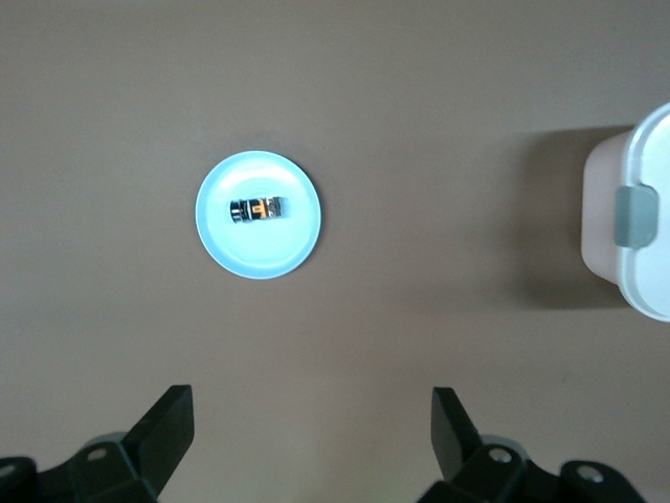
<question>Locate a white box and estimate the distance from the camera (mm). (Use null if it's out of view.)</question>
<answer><641, 225>, 423 mm</answer>
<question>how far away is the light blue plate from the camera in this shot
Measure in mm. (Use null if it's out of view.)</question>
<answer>606 mm.</answer>
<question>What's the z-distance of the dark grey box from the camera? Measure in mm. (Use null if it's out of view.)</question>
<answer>null</answer>
